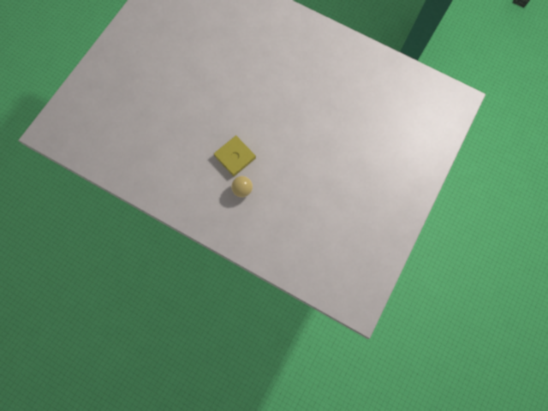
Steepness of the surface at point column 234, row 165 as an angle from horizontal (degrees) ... 1°
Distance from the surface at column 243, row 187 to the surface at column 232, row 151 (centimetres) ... 10.9 centimeters
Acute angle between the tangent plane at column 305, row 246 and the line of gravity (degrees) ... 90°
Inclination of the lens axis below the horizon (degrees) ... 74°
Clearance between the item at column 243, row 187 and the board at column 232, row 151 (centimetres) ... 1.5 centimeters
